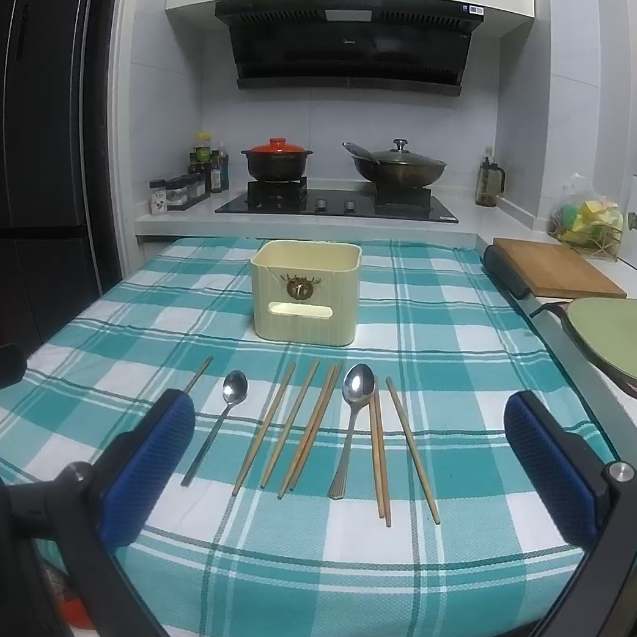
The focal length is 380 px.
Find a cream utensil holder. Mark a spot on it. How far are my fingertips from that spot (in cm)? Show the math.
Where the fingertips would meet: pixel (350, 383), depth: about 12.9 cm
Cream utensil holder: pixel (304, 283), depth: about 53.1 cm
Ahead = object depth - fingertip depth = 53.1 - 12.9 = 40.2 cm
Right of the fingertips: about -6.2 cm
Down from the fingertips: about -3.2 cm
Straight-line distance = sqrt(ahead^2 + right^2 + down^2) = sqrt(40.2^2 + (-6.2)^2 + (-3.2)^2) = 40.8 cm
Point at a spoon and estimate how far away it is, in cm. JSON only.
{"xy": [236, 385], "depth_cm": 44.2}
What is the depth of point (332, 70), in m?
1.257
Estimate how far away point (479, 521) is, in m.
0.283
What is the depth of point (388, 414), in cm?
43.2
